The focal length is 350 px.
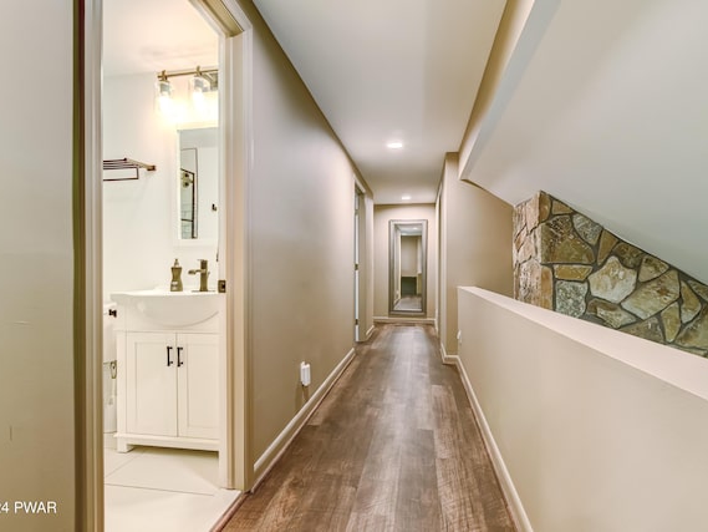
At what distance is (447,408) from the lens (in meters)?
2.73

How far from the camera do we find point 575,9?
1.15m

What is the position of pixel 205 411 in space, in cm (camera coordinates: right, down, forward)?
(-84, 83, 199)

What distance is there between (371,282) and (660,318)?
4154 millimetres

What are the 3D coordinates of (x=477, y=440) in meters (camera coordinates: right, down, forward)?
(0.79, 1.11, 2.19)

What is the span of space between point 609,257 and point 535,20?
180 cm

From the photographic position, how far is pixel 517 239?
347cm

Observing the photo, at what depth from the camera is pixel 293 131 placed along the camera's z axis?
230 cm

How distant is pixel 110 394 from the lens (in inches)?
87.6

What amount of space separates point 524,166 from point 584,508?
7.16 feet

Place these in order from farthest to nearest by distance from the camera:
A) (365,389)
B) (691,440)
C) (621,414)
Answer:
(365,389) > (621,414) > (691,440)

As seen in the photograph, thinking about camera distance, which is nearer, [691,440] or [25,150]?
[691,440]

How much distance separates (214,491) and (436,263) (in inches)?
205

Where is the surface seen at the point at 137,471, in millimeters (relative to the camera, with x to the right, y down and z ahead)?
(-1162, 1105, 1889)

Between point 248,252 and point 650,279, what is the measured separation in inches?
102

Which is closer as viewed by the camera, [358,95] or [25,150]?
[25,150]

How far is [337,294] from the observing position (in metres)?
3.56

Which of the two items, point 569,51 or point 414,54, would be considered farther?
point 414,54

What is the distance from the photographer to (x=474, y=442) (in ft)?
7.08

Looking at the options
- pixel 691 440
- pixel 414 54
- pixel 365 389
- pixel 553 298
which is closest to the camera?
pixel 691 440

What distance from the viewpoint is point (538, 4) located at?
46.2 inches

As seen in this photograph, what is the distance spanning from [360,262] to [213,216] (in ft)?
9.55

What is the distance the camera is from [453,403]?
2.84 meters
